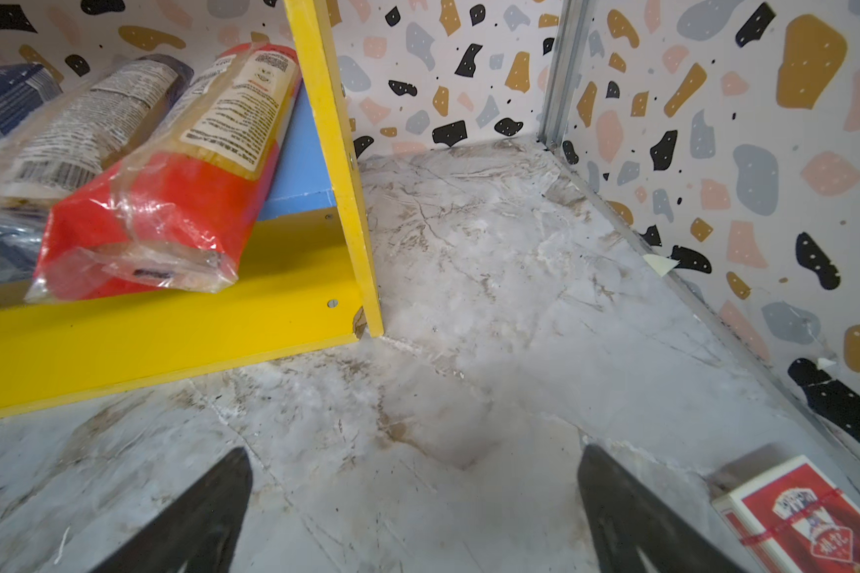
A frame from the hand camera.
gripper-frame offset to the small red card pack at <793, 518> (inches)	8 to the right, then 4 down, then 2 forward
lateral correction for the blue board at <302, 191>	left
the blue board at <302, 191> depth value (inches)	7
